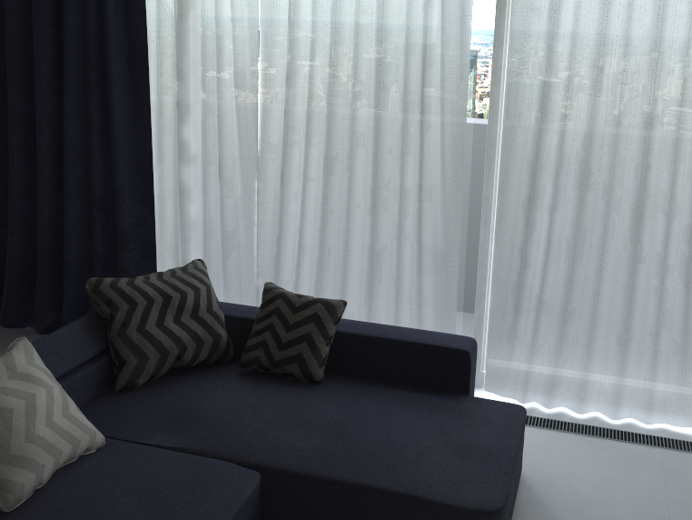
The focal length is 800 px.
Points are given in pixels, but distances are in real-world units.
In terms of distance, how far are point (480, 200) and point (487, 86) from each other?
1.89 feet

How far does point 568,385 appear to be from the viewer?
13.2 feet

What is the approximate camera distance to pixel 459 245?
159 inches

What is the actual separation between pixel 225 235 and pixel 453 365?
1.55 m

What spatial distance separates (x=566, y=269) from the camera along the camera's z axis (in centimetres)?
384

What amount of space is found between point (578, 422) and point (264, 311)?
163 cm

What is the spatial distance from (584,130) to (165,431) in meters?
2.24

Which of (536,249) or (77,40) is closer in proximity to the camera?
(536,249)

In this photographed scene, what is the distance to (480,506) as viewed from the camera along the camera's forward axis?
273 cm

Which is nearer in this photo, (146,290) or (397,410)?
(397,410)

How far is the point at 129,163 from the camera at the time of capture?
14.6 ft

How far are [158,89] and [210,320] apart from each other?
143cm

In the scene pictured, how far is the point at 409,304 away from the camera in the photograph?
4.24 m

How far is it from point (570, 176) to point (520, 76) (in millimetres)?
536

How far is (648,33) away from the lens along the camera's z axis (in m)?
3.46

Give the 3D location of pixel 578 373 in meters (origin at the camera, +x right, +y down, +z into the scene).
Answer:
(1.15, 0.56, 3.97)

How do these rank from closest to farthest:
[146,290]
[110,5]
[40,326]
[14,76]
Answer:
1. [146,290]
2. [110,5]
3. [14,76]
4. [40,326]

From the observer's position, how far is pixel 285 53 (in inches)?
162

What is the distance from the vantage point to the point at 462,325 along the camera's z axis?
4266 mm

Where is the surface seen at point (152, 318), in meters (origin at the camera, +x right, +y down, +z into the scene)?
(-0.83, 0.25, 3.51)

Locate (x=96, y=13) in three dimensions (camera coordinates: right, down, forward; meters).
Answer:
(-1.34, -1.32, 4.29)

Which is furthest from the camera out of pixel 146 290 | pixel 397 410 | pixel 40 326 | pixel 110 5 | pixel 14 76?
pixel 40 326

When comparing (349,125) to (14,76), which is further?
(14,76)
